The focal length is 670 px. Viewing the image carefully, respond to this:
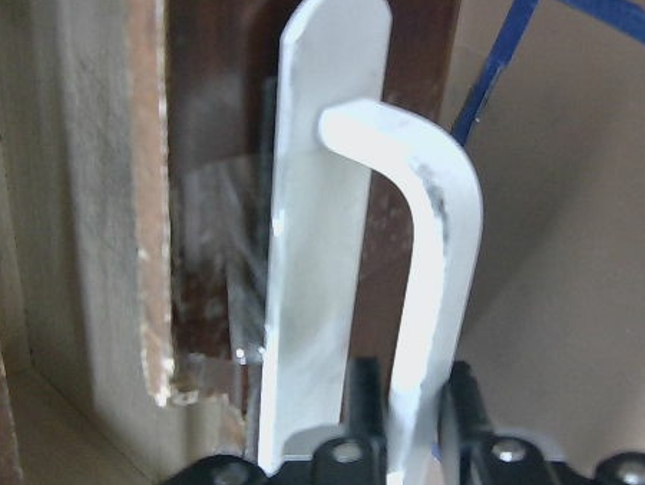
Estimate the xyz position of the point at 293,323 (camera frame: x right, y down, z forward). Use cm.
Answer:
(-0.6, 1.7, 13.9)

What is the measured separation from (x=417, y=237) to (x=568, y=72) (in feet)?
0.541

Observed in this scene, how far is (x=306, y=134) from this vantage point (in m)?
0.120

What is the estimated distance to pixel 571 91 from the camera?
0.251 meters

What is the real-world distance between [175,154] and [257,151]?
1.6 centimetres

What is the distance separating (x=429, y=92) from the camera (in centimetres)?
14.7

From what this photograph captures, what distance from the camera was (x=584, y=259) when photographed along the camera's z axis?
0.268 metres

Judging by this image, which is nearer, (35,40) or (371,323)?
(371,323)

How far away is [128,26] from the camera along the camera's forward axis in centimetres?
10.4

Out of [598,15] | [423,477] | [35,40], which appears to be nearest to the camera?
[423,477]

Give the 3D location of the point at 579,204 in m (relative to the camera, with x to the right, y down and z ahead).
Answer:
(0.103, -0.015, 0.263)

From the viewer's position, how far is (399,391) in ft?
0.440

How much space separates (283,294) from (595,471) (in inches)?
2.55

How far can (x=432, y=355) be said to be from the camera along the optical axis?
12.8 centimetres

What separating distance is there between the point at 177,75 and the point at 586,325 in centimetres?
22.6

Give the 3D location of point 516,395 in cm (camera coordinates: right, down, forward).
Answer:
(9.2, 7.3, 31.5)

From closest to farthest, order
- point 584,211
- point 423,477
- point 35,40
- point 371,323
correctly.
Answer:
point 423,477 < point 371,323 < point 584,211 < point 35,40

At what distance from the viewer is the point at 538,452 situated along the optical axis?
0.107m

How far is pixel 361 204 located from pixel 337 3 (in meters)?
0.043

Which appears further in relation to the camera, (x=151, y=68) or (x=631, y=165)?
(x=631, y=165)

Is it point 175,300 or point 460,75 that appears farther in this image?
point 460,75

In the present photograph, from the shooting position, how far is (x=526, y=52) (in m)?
0.258

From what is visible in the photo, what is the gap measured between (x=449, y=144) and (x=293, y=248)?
3.6 cm
